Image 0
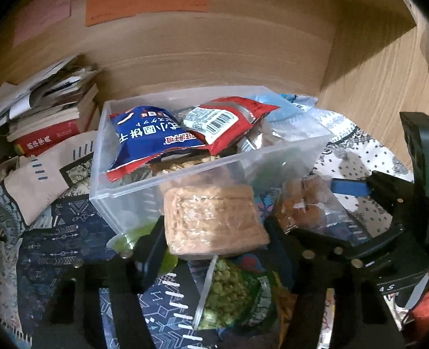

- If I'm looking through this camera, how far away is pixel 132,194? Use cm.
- 10.3 cm
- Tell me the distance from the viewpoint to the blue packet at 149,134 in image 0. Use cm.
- 14.3 cm
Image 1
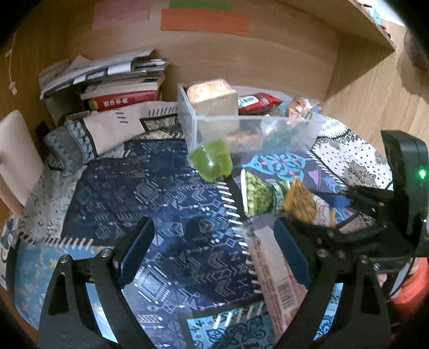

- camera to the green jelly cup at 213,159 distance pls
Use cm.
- 18.9 cm
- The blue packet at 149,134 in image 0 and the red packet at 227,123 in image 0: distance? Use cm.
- 7.4 cm
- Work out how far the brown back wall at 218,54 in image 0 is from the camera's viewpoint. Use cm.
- 26.4 cm
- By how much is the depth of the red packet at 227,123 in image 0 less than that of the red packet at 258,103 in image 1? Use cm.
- 8.5 cm
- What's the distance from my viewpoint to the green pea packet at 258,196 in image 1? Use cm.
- 16.7 cm
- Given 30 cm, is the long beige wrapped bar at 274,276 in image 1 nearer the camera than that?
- yes
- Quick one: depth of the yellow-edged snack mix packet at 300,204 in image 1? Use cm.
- 14.8 cm
